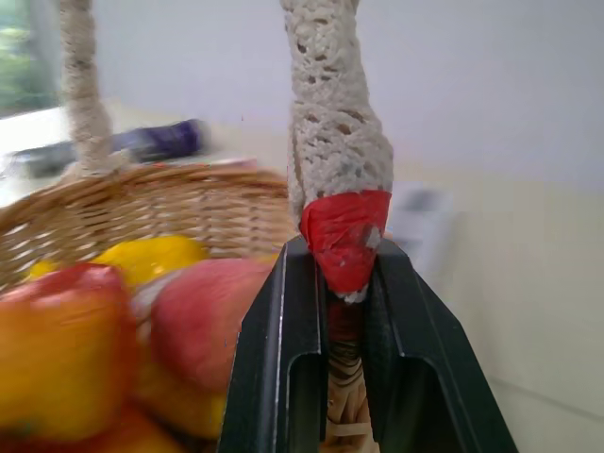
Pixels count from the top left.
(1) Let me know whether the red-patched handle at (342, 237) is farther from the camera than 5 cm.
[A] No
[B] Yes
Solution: [B] Yes
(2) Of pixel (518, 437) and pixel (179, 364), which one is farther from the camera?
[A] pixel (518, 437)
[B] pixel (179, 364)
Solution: [A] pixel (518, 437)
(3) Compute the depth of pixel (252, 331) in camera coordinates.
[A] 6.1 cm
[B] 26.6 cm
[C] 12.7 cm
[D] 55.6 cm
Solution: [A] 6.1 cm
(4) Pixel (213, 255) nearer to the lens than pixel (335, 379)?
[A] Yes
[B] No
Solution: [B] No
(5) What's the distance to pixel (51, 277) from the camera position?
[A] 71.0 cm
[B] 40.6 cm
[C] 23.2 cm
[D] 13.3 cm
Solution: [D] 13.3 cm
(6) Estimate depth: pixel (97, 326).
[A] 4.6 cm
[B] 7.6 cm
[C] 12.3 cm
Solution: [C] 12.3 cm
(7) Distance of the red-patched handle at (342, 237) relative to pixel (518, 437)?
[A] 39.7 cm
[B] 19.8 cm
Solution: [B] 19.8 cm
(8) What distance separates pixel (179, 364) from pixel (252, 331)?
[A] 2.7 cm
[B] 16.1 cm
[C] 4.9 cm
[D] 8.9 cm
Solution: [D] 8.9 cm
